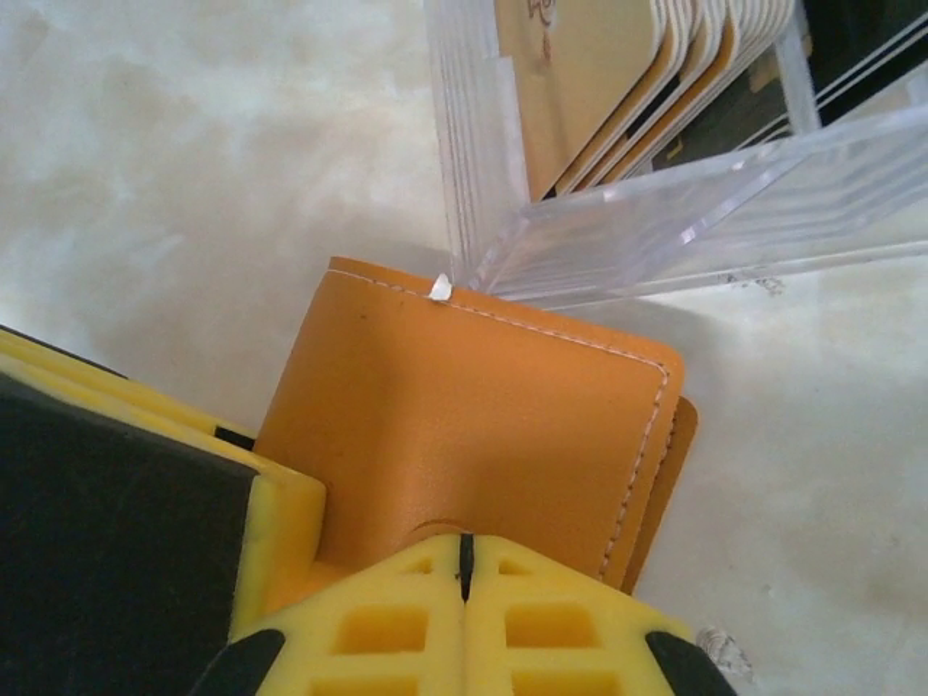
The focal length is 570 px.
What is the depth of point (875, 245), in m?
0.106
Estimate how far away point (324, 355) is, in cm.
10.9
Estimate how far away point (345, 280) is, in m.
0.110
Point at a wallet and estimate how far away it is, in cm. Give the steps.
Pixel: (469, 412)
Opposite edges: (270, 406), (662, 513)
Span in pixels = √((662 - 270)² + (513 - 406)²) = 406 px
Real span ≈ 7.6 cm
Depth = focal length × real span / span in pixels = 570 × 7.6 / 406 = 10.7 cm
